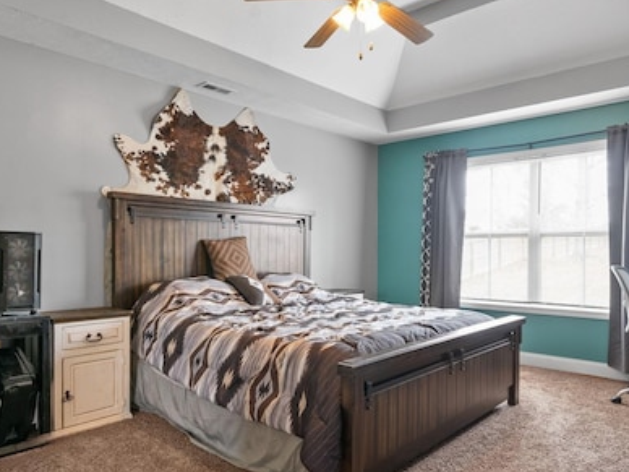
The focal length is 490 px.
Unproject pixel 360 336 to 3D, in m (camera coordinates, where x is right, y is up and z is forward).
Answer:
(0.23, -0.52, 2.49)

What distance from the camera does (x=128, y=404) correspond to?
130 inches

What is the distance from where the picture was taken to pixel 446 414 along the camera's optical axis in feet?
9.29

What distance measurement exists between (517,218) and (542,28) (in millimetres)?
1857

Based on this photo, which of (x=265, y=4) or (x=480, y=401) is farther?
(x=265, y=4)

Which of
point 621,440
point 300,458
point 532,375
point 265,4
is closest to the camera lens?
point 300,458

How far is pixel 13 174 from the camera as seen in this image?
320 cm

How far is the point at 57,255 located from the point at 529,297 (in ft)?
14.5

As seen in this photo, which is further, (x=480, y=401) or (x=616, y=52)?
(x=616, y=52)

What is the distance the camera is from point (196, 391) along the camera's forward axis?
2.77m

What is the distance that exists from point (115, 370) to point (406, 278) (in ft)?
11.9

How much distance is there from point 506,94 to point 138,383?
4088mm

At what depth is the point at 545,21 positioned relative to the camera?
13.7 feet

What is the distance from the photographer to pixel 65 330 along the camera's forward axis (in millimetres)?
2984

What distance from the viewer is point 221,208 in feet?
14.2

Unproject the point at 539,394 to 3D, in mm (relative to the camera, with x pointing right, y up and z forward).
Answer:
(1799, -1284, 3942)

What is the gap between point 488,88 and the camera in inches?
191

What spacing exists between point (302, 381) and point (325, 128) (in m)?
3.66

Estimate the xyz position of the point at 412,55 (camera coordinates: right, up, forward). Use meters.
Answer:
(0.96, 1.76, 4.96)

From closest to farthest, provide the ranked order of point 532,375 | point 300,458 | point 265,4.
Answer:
point 300,458 < point 265,4 < point 532,375

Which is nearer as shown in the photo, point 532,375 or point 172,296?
point 172,296

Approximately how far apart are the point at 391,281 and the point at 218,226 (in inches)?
101

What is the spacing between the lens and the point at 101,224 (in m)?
3.63
